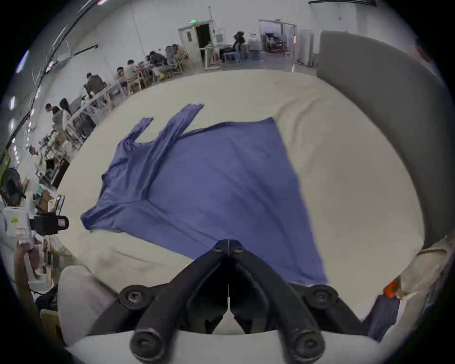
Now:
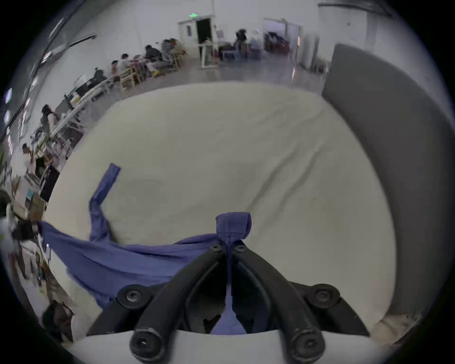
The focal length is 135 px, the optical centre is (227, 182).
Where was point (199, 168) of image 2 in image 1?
[227, 107]
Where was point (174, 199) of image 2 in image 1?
[209, 123]
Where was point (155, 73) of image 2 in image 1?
[161, 77]
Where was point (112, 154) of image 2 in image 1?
[140, 116]
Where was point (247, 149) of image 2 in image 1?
[263, 98]
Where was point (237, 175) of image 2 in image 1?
[259, 108]
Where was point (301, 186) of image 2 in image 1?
[310, 116]
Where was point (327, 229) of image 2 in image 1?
[341, 141]
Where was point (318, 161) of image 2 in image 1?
[320, 106]
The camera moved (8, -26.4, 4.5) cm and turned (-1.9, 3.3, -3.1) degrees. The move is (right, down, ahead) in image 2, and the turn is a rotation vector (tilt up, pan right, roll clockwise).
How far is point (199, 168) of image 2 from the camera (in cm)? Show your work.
In image 1: (227, 107)
Lens distortion: too large to triangulate
Depth ≈ 42.0 cm
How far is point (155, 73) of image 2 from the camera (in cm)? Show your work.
In image 1: (161, 77)
Lens distortion: too large to triangulate
Depth ≈ 293.4 cm
